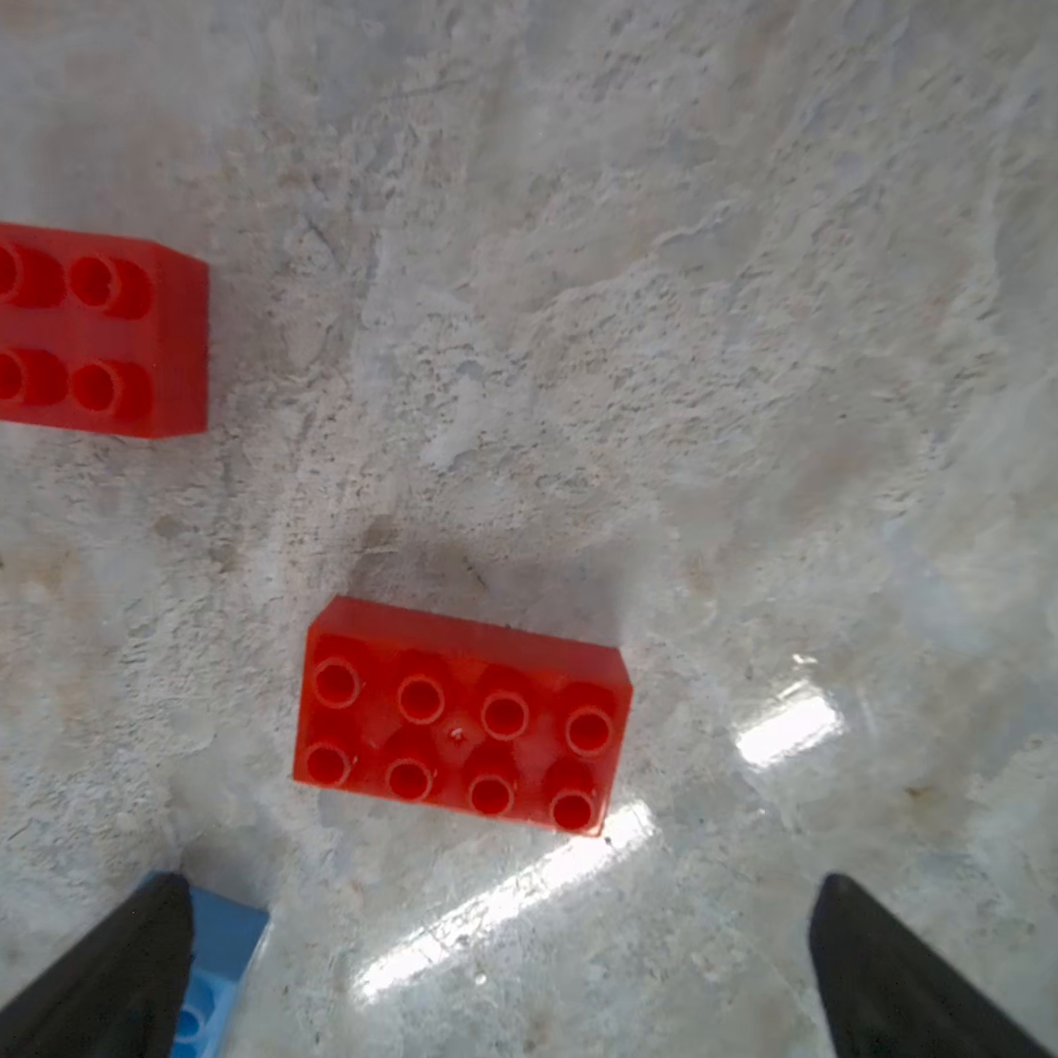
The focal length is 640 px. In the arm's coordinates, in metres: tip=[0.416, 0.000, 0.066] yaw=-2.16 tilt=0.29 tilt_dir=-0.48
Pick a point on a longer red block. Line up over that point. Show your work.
Longer red block: pixel (460, 715)
Spot straight below the gripper: (523, 788)
Offset right in the picture: about -0.012 m
Offset up in the picture: about 0.014 m
Picture right, in the arm's axes = (cos(yaw), sin(yaw)) = (cos(-2.16), sin(-2.16)) = (-0.556, -0.831)
Picture up, in the arm's axes = (-sin(yaw), cos(yaw)) = (0.831, -0.556)
Move = offset right * picture right + offset up * picture up = -0.012 * (-0.556, -0.831) + 0.014 * (0.831, -0.556) = (0.018, 0.002) m
New position = tip + move = (0.416, 0.000) + (0.018, 0.002) = (0.434, 0.002) m
Distance to move = sqrt(0.018^2 + 0.002^2) = 0.018 m
Lined up before moving (within 0.02 m)? 0.018 < 0.02, so yes
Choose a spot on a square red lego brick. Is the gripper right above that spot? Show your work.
Square red lego brick: pixel (91, 303)
Spot straight below the gripper: (523, 788)
Offset right in the picture: about -0.074 m
Offset up in the picture: about 0.085 m
Picture right, in the arm's axes = (cos(yaw), sin(yaw)) = (cos(-2.16), sin(-2.16)) = (-0.556, -0.831)
Picture up, in the arm's axes = (-sin(yaw), cos(yaw)) = (0.831, -0.556)
Move = offset right * picture right + offset up * picture up = -0.074 * (-0.556, -0.831) + 0.085 * (0.831, -0.556) = (0.112, 0.014) m
New position = tip + move = (0.416, 0.000) + (0.112, 0.014) = (0.528, 0.014) m
Distance to move = sqrt(0.112^2 + 0.014^2) = 0.113 m
Lined up (within 0.02 m)? 0.113 >= 0.02, so no
